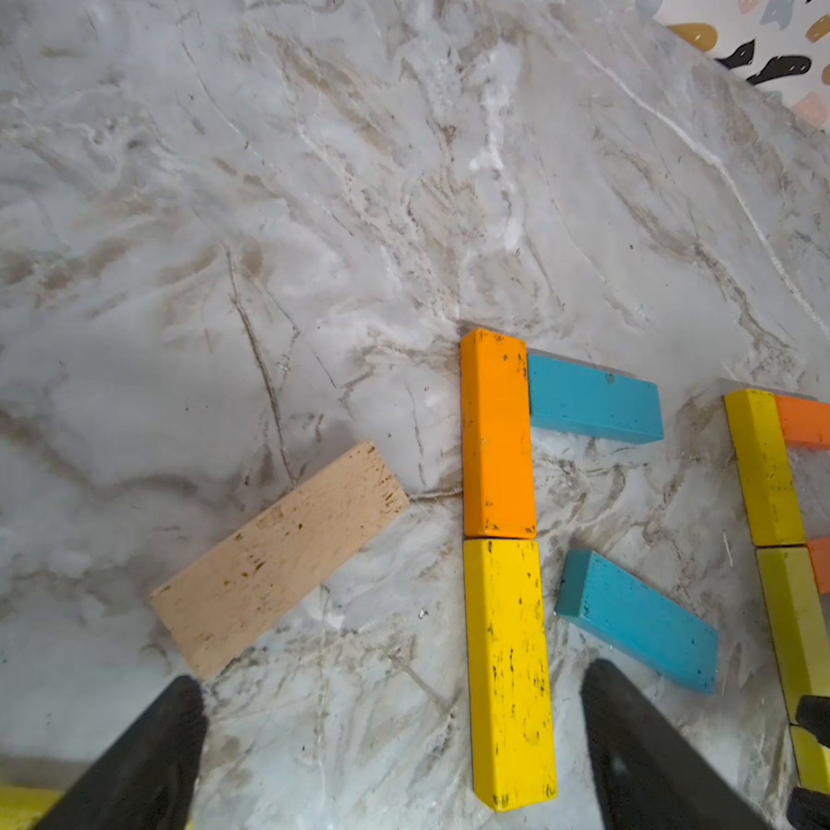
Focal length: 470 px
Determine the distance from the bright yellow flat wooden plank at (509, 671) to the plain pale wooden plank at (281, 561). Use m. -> 0.098 meters
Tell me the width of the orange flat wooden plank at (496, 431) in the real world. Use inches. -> 1.2 inches
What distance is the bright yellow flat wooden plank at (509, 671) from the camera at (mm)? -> 180 millimeters
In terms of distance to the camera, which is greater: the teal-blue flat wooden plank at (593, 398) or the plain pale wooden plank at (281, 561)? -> the teal-blue flat wooden plank
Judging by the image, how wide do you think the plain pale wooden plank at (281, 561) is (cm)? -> 3.0 centimeters
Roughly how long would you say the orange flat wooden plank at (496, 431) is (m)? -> 0.087 meters
